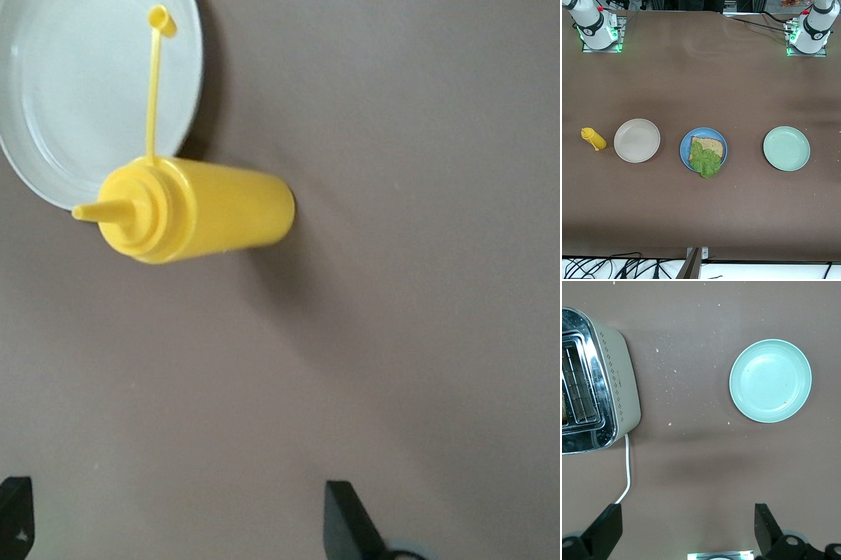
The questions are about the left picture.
Ignoring left-right and up-down, how far ahead of the fingers along the tool axis is the yellow squeeze bottle at (x=195, y=212)?
=> around 6.8 centimetres
distance left right from fingers to the beige-white plate at (x=79, y=90)?
=> left 9.0 centimetres
Find how much the yellow squeeze bottle at (x=195, y=212) is above or below the end effector axis, per the wrist camera.
=> up 9.6 centimetres
How far ahead, along the approach direction, is the beige-white plate at (x=79, y=90) from the gripper fingers?
=> around 23.2 centimetres
Need the vertical delta between the gripper's pointing axis and the beige-white plate at (x=79, y=90) in tool coordinates.
=> up 19.9 centimetres
